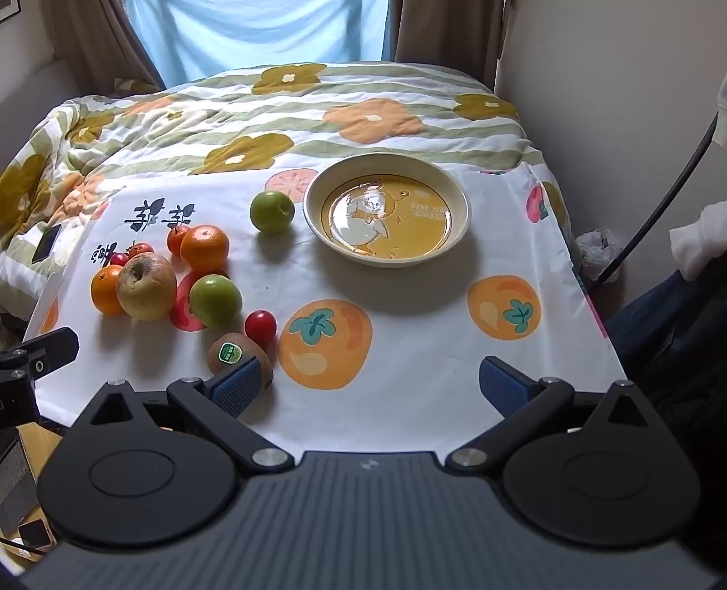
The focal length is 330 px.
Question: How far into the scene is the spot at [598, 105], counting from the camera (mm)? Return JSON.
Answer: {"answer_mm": 717}

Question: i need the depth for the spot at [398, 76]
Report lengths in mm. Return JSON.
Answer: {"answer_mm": 1101}

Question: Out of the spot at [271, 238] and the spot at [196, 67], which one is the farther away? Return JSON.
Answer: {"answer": "spot at [196, 67]"}

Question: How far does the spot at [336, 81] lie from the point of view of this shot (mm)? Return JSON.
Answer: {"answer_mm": 1072}

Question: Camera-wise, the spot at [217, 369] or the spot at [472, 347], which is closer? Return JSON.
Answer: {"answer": "spot at [217, 369]"}

